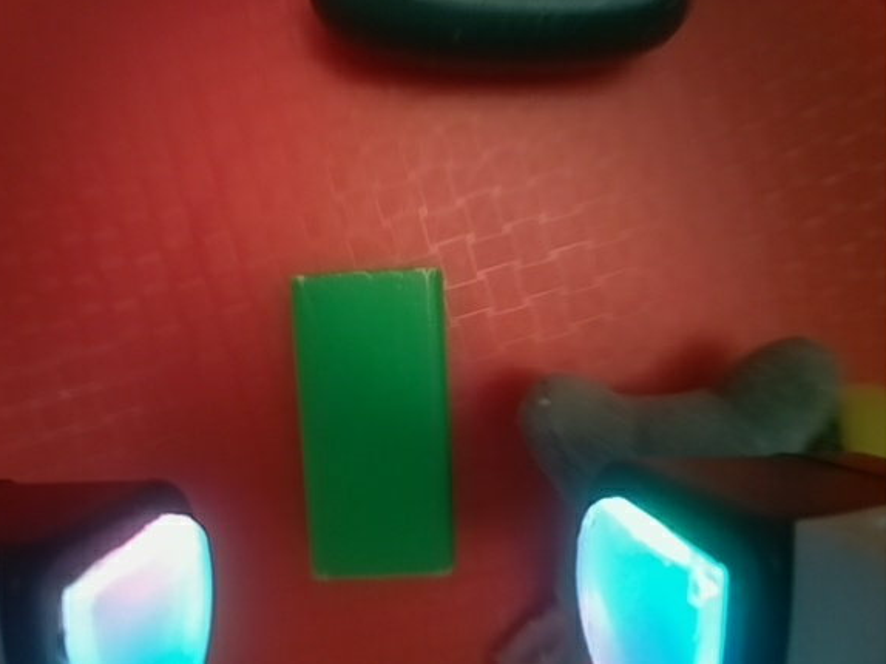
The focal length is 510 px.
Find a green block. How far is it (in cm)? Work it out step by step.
Pixel: (369, 329)
Edge pixels: (366, 271), (381, 577)
Apparent span = sqrt((381 - 366)**2 + (577 - 271)**2) = 306 px
Physical span ~ 6.0 cm
Depth = focal length * physical span / apparent span = 510 * 6.0 / 306 = 10.0 cm
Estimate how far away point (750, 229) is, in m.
0.111
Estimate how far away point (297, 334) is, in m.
0.097
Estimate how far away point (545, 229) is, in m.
0.112
